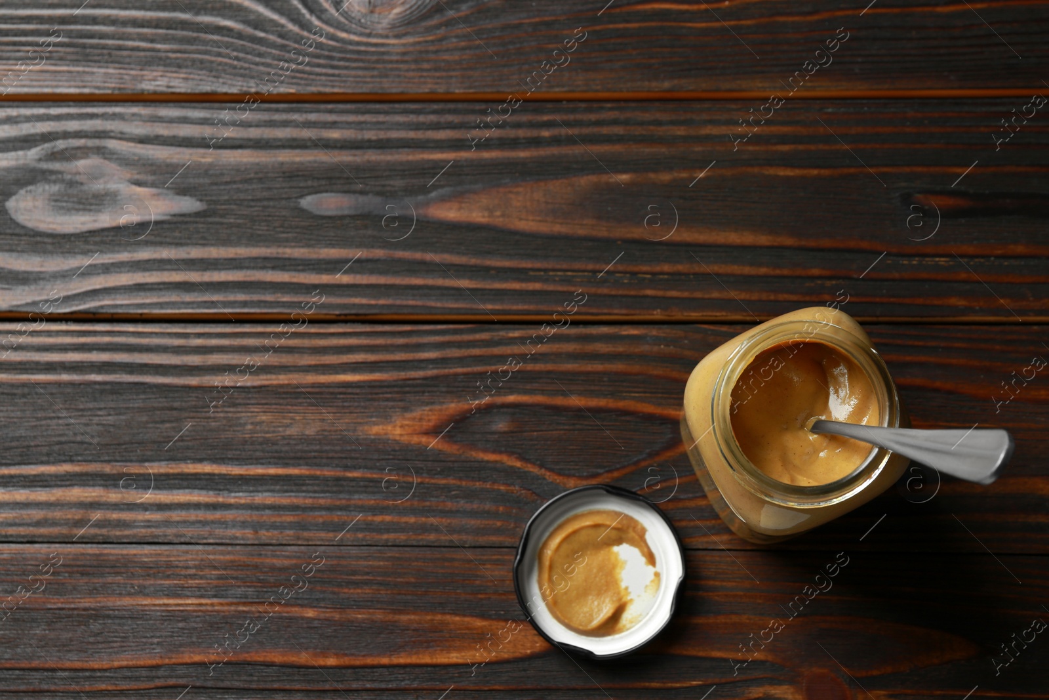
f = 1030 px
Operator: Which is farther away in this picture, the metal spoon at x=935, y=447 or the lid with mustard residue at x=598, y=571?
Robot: The lid with mustard residue.
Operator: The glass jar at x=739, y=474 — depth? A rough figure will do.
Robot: 358mm.
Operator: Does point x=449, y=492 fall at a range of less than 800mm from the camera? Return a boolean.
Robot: True
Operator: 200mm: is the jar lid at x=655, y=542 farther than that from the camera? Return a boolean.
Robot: True
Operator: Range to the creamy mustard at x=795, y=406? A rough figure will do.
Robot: 373mm.
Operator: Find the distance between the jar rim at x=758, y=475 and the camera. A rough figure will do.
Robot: 352mm.
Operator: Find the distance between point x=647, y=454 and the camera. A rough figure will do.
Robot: 423mm.
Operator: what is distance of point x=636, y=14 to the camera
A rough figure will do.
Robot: 445mm.
